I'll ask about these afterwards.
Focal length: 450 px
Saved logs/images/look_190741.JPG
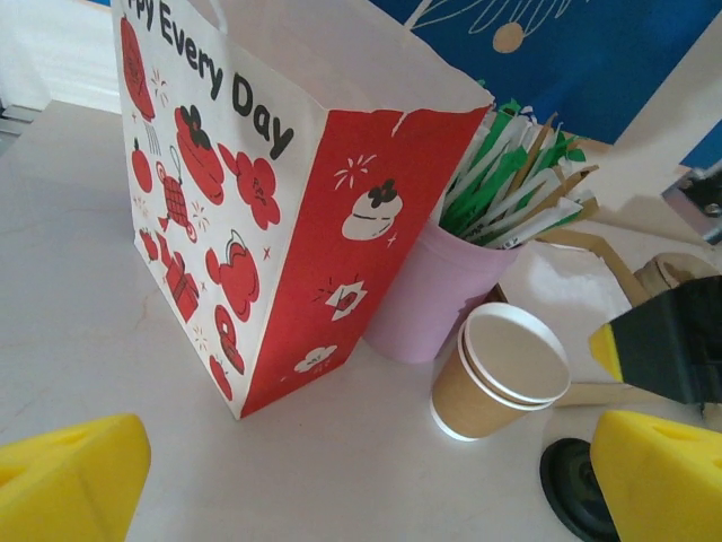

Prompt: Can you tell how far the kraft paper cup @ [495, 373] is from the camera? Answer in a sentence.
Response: As far as I can tell, the kraft paper cup @ [495, 373] is 31.6cm from the camera.

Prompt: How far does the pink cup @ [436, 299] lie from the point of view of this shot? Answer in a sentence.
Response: The pink cup @ [436, 299] has a depth from the camera of 36.4cm.

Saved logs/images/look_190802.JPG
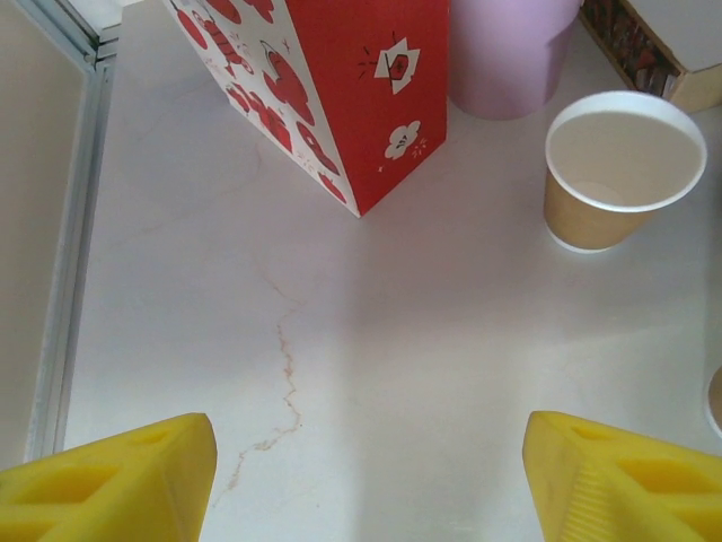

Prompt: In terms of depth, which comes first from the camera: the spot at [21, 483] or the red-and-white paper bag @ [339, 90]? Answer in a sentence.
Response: Comparing the spot at [21, 483] with the red-and-white paper bag @ [339, 90], the nearer to the camera is the spot at [21, 483].

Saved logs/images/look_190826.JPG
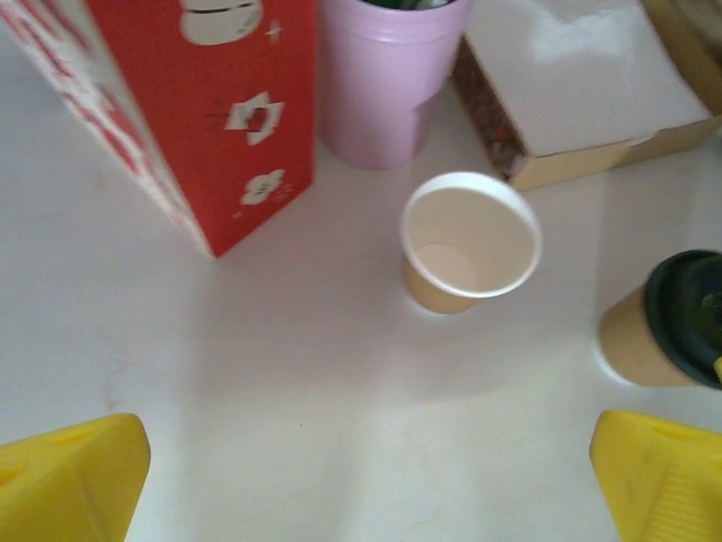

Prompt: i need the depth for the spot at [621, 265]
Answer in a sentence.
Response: Measured from the camera, the spot at [621, 265] is 38.1cm away.

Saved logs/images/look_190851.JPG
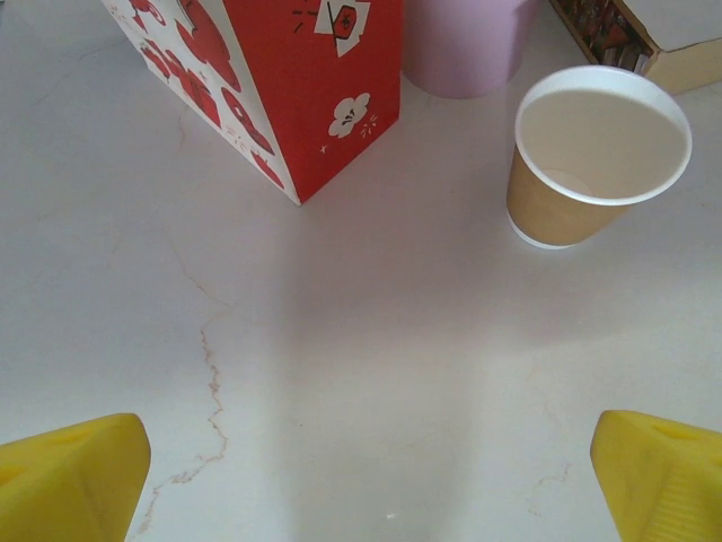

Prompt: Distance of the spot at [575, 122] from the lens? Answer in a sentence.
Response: The spot at [575, 122] is at a depth of 27.0cm.

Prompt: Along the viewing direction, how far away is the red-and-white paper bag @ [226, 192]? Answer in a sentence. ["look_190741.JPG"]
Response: As far as I can tell, the red-and-white paper bag @ [226, 192] is 24.4cm from the camera.

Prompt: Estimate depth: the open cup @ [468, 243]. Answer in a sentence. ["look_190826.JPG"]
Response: The camera is separated from the open cup @ [468, 243] by 35.0cm.

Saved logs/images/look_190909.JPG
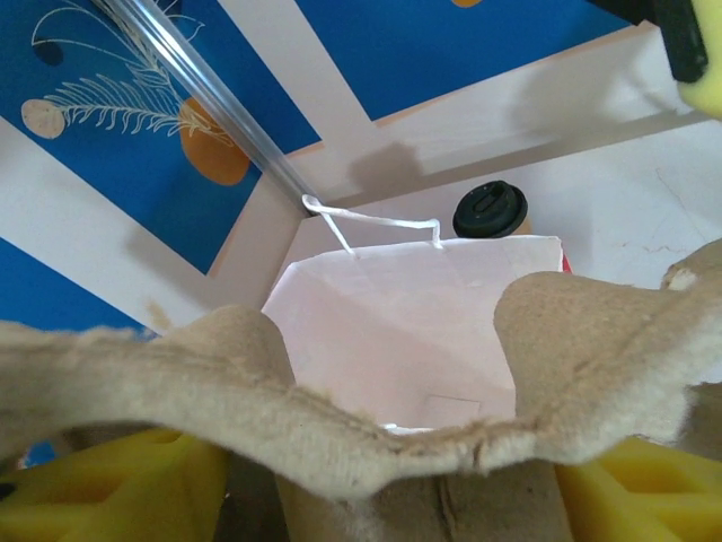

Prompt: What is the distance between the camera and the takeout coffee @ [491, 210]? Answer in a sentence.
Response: Seen from the camera, the takeout coffee @ [491, 210] lies at a depth of 50.6cm.

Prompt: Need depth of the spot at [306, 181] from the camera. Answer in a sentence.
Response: As far as I can tell, the spot at [306, 181] is 92.5cm from the camera.

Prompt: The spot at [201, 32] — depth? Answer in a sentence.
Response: The spot at [201, 32] has a depth from the camera of 70.4cm.

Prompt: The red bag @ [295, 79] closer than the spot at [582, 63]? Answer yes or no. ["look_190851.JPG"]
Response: Yes.

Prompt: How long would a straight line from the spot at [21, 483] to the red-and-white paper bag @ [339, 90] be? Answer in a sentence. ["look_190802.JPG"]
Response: Going straight from the spot at [21, 483] to the red-and-white paper bag @ [339, 90] covers 24.4cm.

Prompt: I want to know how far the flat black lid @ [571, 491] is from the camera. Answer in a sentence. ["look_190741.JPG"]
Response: The flat black lid @ [571, 491] lies at roughly 37.0cm from the camera.

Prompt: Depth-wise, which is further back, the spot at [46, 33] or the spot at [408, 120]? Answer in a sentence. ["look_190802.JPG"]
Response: For the spot at [46, 33] versus the spot at [408, 120], the deeper object is the spot at [46, 33].

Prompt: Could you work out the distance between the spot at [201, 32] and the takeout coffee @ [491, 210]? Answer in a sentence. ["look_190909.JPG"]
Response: The estimated distance from the takeout coffee @ [491, 210] to the spot at [201, 32] is 54.8cm.

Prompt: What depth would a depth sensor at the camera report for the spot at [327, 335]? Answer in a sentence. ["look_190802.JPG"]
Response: The spot at [327, 335] appears at a camera distance of 35.5cm.

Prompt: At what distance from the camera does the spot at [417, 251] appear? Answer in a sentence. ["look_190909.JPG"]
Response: The camera is separated from the spot at [417, 251] by 29.8cm.

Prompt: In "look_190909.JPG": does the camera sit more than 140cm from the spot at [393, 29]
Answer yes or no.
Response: No.

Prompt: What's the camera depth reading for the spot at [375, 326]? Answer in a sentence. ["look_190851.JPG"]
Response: The camera is separated from the spot at [375, 326] by 29.9cm.

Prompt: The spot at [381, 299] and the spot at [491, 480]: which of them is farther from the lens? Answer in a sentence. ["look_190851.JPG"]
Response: Looking at the spot at [381, 299] and the spot at [491, 480], the one further back is the spot at [381, 299].

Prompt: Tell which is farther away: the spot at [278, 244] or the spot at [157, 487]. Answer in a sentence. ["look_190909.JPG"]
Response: In terms of distance to the camera, between the spot at [278, 244] and the spot at [157, 487] the larger belongs to the spot at [278, 244].

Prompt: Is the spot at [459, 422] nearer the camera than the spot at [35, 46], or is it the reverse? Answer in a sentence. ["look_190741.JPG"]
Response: The spot at [459, 422] and the spot at [35, 46] differ in depth, and the closer of them is the spot at [459, 422].

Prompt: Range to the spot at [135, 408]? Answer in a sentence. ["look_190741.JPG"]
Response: The spot at [135, 408] lies at roughly 32.7cm from the camera.

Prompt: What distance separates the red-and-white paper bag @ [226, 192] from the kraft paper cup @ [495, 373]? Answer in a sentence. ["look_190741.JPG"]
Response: The red-and-white paper bag @ [226, 192] and the kraft paper cup @ [495, 373] sit about 21.8cm from each other.

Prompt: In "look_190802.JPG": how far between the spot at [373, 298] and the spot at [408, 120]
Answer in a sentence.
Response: Measured point to point, the spot at [373, 298] and the spot at [408, 120] are 14.0cm apart.

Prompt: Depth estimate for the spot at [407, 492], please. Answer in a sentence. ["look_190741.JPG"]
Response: The camera is separated from the spot at [407, 492] by 34.4cm.

